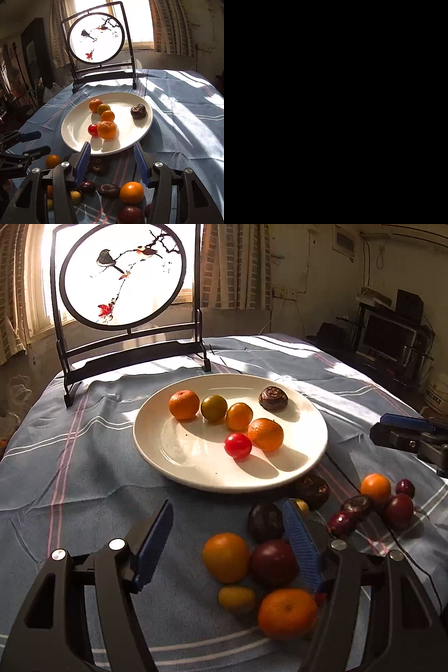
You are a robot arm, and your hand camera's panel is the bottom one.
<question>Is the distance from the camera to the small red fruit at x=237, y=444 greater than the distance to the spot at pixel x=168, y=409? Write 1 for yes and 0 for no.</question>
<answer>0</answer>
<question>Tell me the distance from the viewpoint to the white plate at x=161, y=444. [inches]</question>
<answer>10.4 in</answer>
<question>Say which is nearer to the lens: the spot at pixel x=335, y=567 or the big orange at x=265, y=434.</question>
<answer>the spot at pixel x=335, y=567</answer>
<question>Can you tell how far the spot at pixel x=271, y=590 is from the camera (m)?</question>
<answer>0.142 m</answer>
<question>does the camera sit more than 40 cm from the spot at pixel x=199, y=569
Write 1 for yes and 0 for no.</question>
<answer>0</answer>
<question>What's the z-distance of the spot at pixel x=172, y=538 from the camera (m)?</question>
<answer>0.178 m</answer>
